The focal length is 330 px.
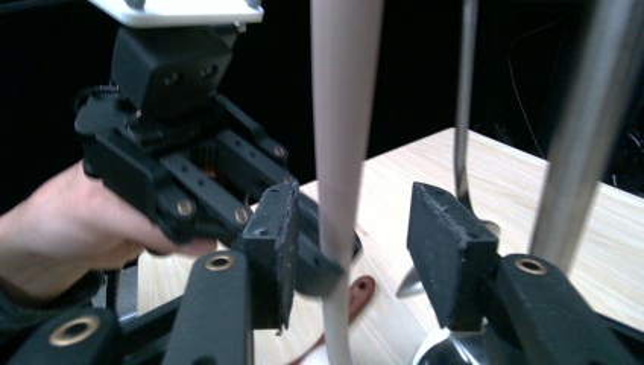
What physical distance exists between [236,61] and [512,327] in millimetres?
1029

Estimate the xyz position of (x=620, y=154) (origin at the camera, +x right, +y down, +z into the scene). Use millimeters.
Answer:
(1072, -100, 1177)

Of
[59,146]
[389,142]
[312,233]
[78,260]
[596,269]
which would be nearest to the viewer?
[312,233]

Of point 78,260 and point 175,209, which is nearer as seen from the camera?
point 175,209

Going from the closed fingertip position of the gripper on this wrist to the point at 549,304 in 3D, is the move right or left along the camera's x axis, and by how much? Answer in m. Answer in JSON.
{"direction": "right", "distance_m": 0.030}

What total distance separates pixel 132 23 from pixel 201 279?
0.116 metres

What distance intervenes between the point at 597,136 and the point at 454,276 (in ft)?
0.295

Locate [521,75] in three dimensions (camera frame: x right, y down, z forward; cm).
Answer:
(77.2, -41.3, 126.6)

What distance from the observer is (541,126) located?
1299mm

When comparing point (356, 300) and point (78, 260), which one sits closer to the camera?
point (78, 260)

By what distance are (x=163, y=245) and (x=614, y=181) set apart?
1600 mm

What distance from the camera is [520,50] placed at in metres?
1.224

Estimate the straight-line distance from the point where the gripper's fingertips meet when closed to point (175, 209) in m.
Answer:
0.076

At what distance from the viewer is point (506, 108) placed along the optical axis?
1.372 meters

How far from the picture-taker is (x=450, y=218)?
0.259ft

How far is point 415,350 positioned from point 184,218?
0.249 metres

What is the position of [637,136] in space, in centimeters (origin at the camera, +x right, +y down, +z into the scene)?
(115.0, -16.9, 119.7)

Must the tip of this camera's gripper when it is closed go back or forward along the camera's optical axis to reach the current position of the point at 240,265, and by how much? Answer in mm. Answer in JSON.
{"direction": "back", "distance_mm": 47}

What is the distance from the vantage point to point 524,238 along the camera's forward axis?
38.3 centimetres

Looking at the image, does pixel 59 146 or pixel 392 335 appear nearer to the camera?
pixel 392 335

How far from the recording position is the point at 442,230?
8.0 cm

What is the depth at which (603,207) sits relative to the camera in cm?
40.3

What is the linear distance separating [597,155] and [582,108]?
0.82 inches

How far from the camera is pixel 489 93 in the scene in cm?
131.5

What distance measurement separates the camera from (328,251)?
13.8 centimetres

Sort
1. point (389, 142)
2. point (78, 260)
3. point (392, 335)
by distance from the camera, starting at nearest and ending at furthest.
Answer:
point (78, 260) → point (392, 335) → point (389, 142)

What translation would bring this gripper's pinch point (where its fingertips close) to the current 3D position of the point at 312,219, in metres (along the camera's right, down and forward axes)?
(-0.013, 0.012, 0.049)
